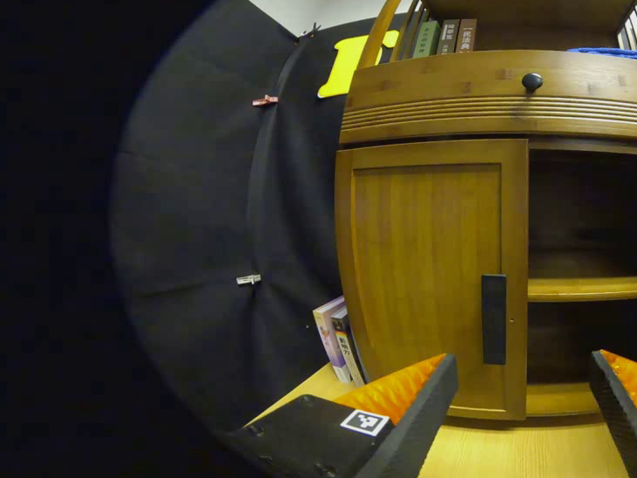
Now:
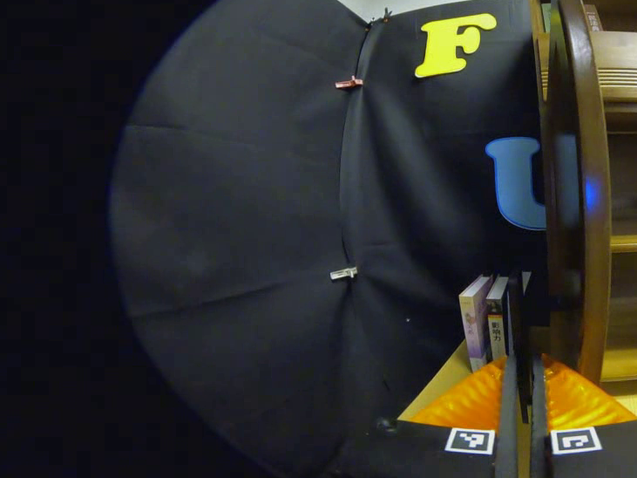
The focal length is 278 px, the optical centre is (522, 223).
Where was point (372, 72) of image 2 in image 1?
[287, 90]
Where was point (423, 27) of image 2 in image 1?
[337, 45]
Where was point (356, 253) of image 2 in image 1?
[261, 262]
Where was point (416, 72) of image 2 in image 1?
[319, 93]
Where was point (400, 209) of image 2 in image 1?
[295, 226]
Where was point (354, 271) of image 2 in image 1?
[257, 278]
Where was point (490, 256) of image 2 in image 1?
hidden
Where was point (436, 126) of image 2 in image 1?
[328, 143]
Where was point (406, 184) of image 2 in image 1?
[300, 201]
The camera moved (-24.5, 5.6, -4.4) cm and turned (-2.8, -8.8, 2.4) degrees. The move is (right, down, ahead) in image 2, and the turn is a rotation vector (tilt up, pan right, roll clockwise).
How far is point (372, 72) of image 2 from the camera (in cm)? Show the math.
In image 1: (287, 90)
Lens distortion: too large to triangulate
Estimated depth ~ 80.3 cm
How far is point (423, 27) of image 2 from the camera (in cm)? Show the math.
In image 1: (337, 45)
Lens distortion: too large to triangulate
Estimated depth ~ 78.7 cm
